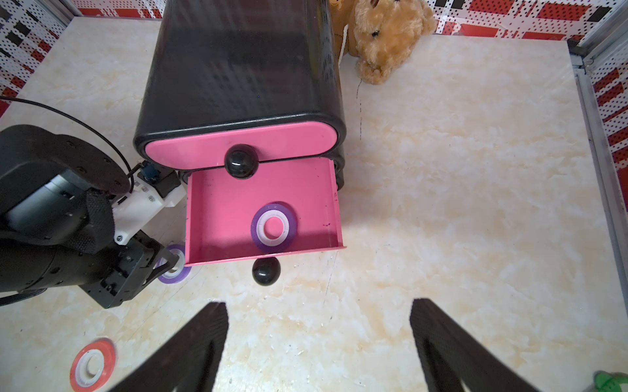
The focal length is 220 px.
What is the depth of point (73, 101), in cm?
47.8
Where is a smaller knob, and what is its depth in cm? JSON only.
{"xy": [240, 157], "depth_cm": 19.3}
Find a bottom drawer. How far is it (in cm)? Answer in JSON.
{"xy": [295, 184], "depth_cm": 27.6}
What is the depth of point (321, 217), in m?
0.267
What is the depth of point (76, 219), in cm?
17.6
